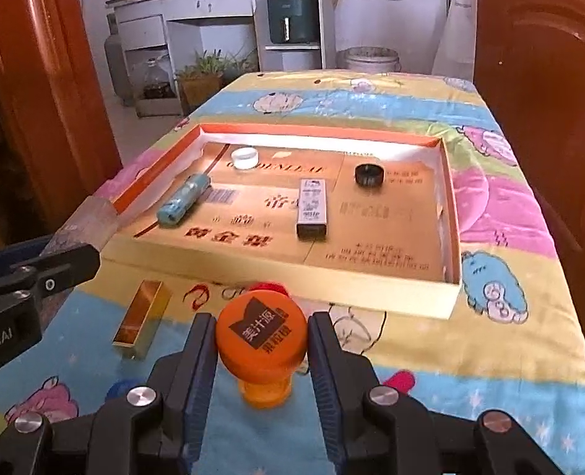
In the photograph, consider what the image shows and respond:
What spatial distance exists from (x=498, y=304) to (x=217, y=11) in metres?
1.859

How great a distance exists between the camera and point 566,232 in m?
0.640

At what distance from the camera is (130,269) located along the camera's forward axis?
0.303m

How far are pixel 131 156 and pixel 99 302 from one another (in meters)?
1.628

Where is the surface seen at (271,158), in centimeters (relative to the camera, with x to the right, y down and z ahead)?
(-2.4, -9.3, 43.6)

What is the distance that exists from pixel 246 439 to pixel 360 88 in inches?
23.56

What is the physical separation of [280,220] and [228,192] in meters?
0.078

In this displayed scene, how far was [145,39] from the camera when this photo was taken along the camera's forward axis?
1776 millimetres

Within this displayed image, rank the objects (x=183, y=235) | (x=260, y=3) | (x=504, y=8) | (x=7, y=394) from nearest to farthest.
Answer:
(x=7, y=394) → (x=183, y=235) → (x=504, y=8) → (x=260, y=3)

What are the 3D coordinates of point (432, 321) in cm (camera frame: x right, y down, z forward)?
(9.8, 5.8, 24.8)

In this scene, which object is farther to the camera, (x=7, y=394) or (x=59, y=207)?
(x=59, y=207)

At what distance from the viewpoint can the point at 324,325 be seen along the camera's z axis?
109mm

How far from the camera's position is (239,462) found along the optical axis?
7.10 inches

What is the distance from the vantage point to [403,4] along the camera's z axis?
1.795 meters

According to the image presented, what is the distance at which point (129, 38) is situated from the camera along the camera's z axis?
5.843 ft

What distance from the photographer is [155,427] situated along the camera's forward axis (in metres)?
0.069

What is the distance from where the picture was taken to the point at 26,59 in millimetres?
289

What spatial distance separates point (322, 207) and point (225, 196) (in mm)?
106

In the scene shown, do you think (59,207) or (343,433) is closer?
(343,433)

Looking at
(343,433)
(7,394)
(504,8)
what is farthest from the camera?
(504,8)

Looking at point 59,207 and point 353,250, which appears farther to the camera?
point 59,207

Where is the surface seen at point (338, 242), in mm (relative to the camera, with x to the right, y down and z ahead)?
(37, 4, 304)

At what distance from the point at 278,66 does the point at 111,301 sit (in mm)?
1876
